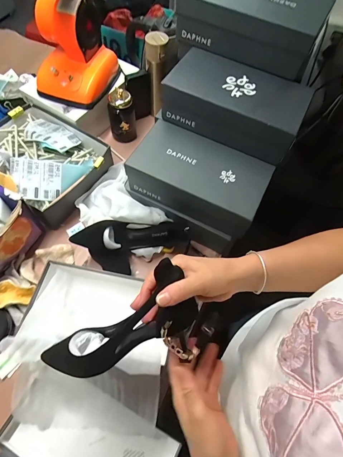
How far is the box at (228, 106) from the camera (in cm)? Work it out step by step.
Opposite edges: (164, 78), (297, 133)
Actual size: about 32.3 cm
Apparent size = sqrt((297 - 164)^2 + (133 - 78)^2) = 144 px
Focal length: about 270 px
Depth = focal length * actual size / apparent size = 270 * 32.3 / 144 = 60.6 cm
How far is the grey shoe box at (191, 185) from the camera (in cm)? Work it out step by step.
Opposite edges: (131, 154), (257, 210)
Actual size: about 32.1 cm
Apparent size = sqrt((257 - 131)^2 + (210 - 154)^2) = 138 px
Depth = focal length * actual size / apparent size = 270 * 32.1 / 138 = 62.8 cm
